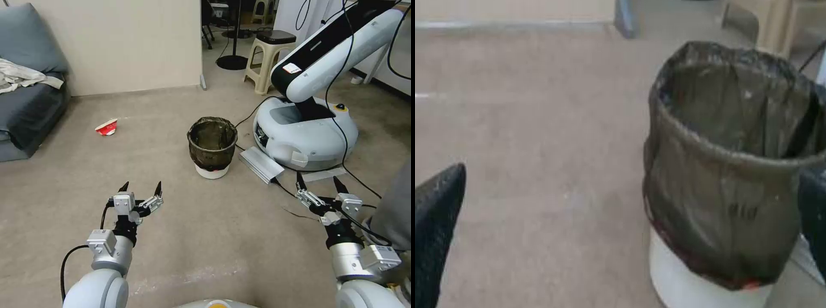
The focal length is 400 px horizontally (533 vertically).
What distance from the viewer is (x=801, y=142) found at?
61.8cm

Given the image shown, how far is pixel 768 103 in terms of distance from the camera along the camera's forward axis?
65.8 centimetres

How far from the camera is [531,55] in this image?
4.211 ft

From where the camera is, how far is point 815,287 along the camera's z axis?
696 mm

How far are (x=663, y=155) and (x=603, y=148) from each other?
1.377 feet

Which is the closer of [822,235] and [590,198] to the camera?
[822,235]

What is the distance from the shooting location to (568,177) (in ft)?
2.79

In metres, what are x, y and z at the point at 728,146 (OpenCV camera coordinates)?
(0.183, -0.008, 0.703)

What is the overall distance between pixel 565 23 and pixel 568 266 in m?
1.00

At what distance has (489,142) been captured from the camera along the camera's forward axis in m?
0.91

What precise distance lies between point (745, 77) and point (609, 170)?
340mm

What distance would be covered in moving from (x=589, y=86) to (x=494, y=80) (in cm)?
27.7

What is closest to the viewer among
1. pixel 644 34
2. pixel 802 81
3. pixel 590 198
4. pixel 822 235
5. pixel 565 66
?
pixel 822 235

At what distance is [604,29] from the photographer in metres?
1.53

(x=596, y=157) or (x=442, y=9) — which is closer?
(x=596, y=157)

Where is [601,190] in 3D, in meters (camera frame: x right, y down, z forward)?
(-0.041, 0.058, 0.836)

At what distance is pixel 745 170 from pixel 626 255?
0.30 m

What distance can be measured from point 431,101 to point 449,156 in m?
0.22

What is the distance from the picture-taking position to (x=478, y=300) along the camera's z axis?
591 millimetres

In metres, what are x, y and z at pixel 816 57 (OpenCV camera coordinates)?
(0.718, -0.266, 1.546)

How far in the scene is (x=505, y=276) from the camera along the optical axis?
0.64 meters

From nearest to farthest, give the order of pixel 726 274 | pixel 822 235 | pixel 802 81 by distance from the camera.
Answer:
1. pixel 822 235
2. pixel 726 274
3. pixel 802 81

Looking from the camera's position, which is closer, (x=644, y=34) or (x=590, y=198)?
(x=590, y=198)
